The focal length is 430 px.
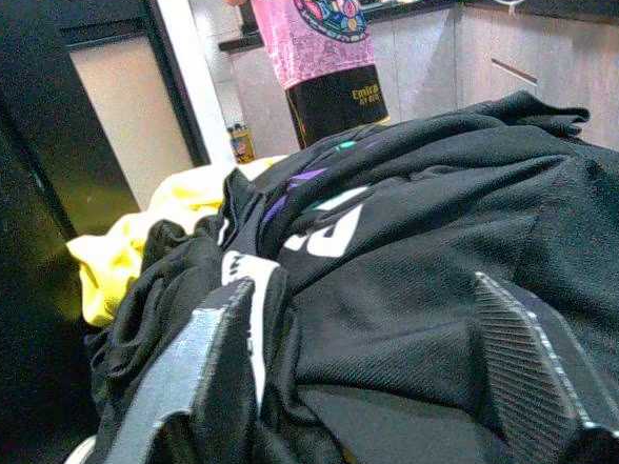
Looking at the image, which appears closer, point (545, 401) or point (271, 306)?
point (545, 401)

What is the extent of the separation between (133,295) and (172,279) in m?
0.02

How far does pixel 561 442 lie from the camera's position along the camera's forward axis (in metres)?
0.07

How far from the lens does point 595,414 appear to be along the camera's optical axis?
65mm

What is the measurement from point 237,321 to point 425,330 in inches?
2.45

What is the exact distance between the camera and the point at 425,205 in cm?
14.9

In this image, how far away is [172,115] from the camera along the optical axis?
1.01 meters

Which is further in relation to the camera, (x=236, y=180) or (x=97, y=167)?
(x=97, y=167)

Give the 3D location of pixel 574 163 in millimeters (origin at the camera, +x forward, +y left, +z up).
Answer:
(130, -80, 21)

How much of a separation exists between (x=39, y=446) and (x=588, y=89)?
44.54 inches

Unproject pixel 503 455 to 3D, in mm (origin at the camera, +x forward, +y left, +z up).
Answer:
(109, -50, -57)

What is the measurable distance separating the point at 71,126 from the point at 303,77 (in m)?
0.97

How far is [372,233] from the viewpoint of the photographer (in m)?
0.16

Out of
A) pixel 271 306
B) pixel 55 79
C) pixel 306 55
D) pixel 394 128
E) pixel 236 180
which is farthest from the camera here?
pixel 306 55

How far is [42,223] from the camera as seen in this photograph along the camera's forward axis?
0.979 ft

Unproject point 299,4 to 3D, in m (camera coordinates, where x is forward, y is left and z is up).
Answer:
(1.178, 0.028, 0.623)

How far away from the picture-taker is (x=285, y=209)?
21.4 centimetres

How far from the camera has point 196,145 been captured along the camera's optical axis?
1.07 meters

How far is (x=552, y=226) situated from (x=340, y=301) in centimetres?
7.0

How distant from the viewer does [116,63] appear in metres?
0.87

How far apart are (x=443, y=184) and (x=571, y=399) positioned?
9.3 cm

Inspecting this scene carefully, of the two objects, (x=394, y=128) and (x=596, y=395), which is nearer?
(x=596, y=395)

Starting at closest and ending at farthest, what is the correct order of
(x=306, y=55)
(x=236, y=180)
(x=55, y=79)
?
(x=236, y=180)
(x=55, y=79)
(x=306, y=55)
